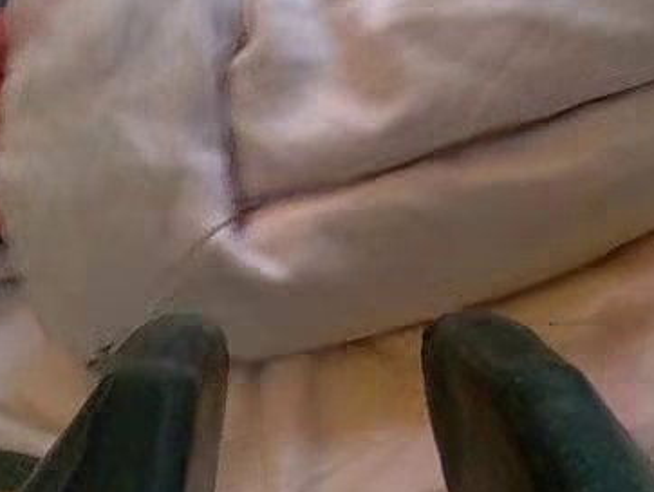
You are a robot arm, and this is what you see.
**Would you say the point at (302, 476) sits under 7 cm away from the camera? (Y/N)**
N

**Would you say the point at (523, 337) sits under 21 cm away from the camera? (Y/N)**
Y

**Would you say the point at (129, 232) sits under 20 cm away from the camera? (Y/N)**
Y

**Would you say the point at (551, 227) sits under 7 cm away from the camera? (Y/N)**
N

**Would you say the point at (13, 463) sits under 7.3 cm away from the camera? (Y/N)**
N

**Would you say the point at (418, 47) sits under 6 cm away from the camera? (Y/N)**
N

